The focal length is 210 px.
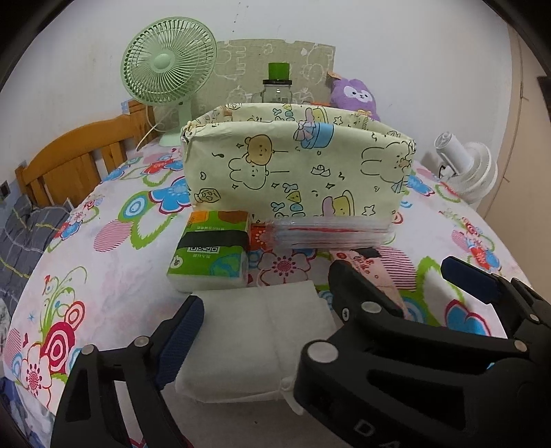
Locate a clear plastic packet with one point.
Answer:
(330, 231)

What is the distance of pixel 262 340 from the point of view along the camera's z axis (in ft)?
0.331

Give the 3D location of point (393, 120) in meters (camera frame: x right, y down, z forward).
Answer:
(0.416, -0.431, 0.587)

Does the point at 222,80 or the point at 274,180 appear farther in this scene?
the point at 222,80

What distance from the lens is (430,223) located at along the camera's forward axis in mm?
218

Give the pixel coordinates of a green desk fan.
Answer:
(169, 62)

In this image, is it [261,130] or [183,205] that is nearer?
[261,130]

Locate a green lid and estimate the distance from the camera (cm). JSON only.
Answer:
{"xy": [279, 72], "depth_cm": 38.2}

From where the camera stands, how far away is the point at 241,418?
0.083 m

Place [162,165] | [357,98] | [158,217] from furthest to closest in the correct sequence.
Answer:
[357,98], [162,165], [158,217]

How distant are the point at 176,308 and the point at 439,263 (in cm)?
24.0

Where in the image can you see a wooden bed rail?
(75,155)

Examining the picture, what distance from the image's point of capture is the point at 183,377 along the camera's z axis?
0.083m

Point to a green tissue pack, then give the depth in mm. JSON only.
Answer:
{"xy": [214, 251], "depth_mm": 142}

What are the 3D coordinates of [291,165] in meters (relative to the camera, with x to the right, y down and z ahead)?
(0.011, -0.057, 0.153)

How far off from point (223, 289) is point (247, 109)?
0.773 feet

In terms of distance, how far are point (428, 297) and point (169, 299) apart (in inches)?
8.14

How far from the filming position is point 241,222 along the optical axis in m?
0.169

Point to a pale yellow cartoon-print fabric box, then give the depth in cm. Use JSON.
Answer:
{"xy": [295, 165], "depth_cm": 15.3}

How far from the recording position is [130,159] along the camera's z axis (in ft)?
1.259

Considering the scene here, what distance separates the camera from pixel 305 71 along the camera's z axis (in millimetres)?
479

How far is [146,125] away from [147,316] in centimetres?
61.7

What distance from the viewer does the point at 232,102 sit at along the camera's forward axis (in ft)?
1.732
